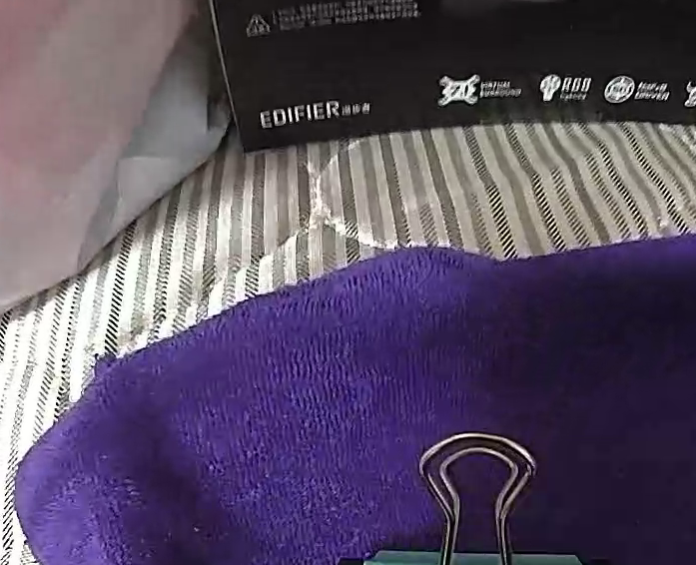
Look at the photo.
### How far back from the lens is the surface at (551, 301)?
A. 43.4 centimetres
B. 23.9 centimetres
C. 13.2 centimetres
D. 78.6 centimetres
C

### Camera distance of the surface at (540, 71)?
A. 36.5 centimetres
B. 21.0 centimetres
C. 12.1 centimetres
B

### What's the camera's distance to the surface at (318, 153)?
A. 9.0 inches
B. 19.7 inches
A

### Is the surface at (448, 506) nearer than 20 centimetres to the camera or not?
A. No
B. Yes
B

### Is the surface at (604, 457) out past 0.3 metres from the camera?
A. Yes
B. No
B

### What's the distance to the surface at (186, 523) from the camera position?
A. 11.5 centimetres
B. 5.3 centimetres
A

